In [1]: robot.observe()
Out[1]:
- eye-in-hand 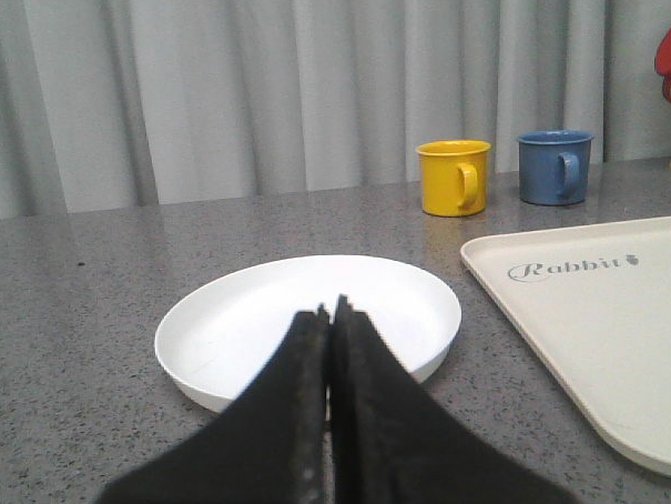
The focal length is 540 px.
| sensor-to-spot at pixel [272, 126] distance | 710mm |
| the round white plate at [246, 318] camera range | 382mm |
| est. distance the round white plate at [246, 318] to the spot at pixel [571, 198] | 371mm |
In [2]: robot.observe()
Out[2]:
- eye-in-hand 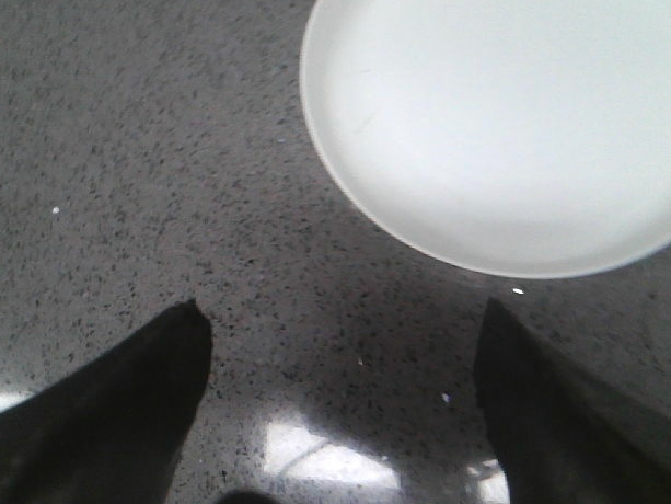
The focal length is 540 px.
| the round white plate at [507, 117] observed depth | 238mm |
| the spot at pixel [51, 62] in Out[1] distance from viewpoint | 650mm |
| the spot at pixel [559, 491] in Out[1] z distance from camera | 62mm |
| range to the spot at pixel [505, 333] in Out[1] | 335mm |
